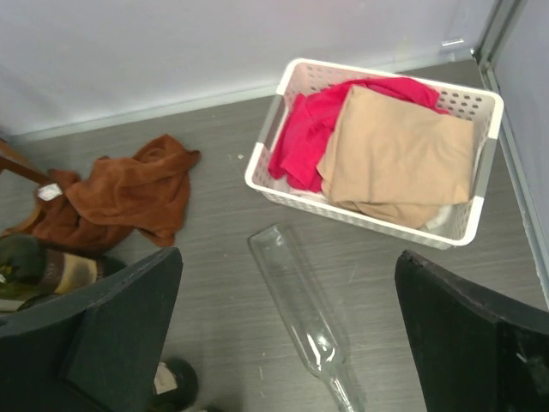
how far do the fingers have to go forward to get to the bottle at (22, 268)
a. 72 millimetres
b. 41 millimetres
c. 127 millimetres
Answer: c. 127 millimetres
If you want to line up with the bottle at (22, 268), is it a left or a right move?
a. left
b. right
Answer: a. left
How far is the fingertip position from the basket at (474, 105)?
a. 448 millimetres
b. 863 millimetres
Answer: a. 448 millimetres
